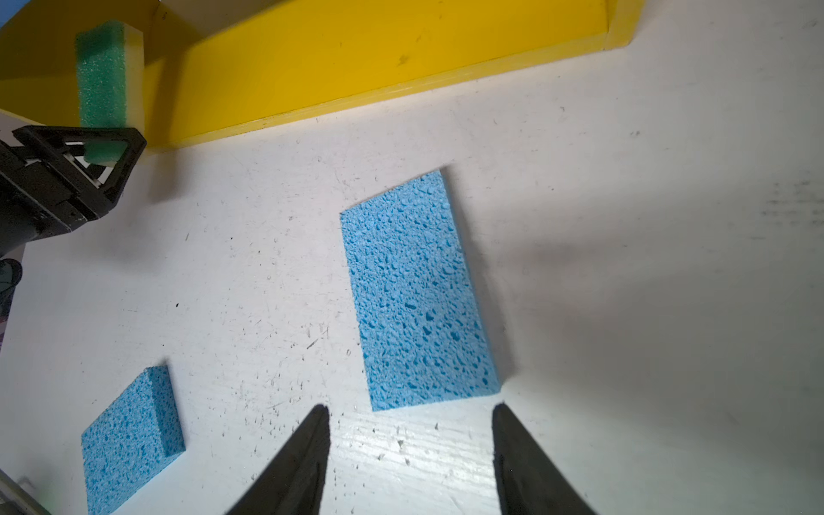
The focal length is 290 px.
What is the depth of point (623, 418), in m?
0.133
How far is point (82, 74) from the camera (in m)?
0.274
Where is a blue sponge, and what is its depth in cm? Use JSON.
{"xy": [427, 360], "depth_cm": 15.9}
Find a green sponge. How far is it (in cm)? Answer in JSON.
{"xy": [110, 45], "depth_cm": 26.2}
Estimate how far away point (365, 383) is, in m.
0.188
